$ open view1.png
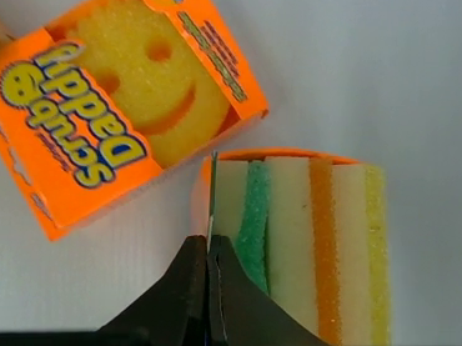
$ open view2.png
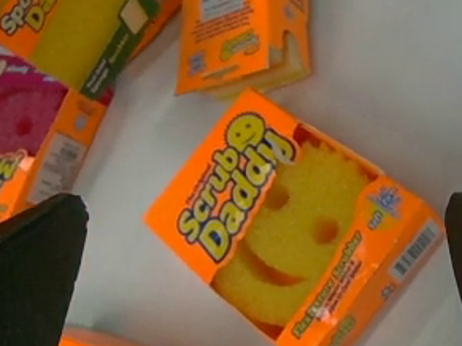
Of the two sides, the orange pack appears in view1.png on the left.
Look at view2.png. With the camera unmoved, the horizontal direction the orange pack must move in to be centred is left.
